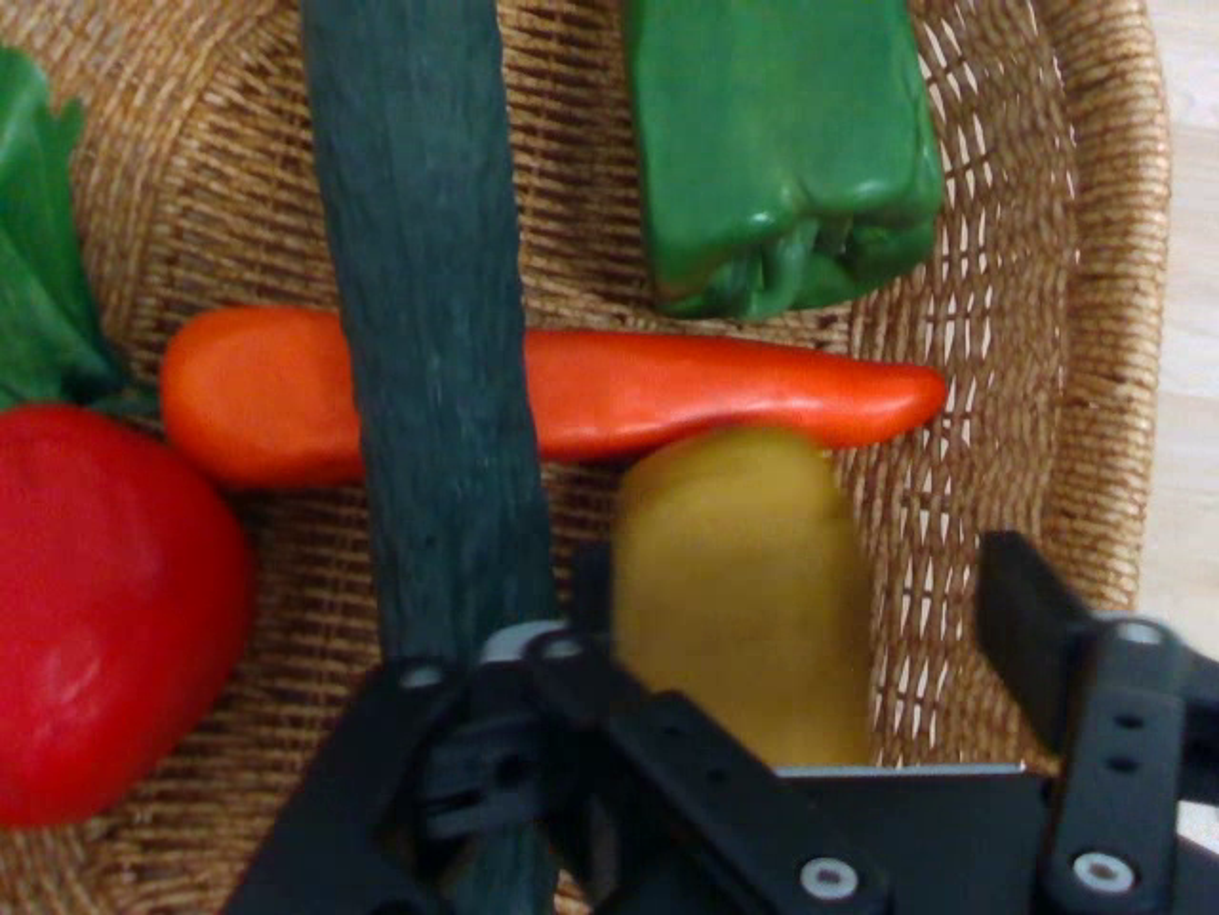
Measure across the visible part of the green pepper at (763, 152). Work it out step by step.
Physical size ≈ 5.7 cm
Edge pixels: (640, 165), (934, 136)
Apparent size = √((934 - 640)² + (165 - 136)²) = 295 px
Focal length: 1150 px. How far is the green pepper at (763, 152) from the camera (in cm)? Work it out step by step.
Depth = focal length · physical size / apparent size = 1150 · 5.7 / 295 = 22.2 cm
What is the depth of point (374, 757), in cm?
12.3
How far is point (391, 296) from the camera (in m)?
0.21
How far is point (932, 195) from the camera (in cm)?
23.0
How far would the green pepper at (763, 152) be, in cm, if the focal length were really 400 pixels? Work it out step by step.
Depth = focal length · physical size / apparent size = 400 · 5.7 / 295 = 7.7 cm
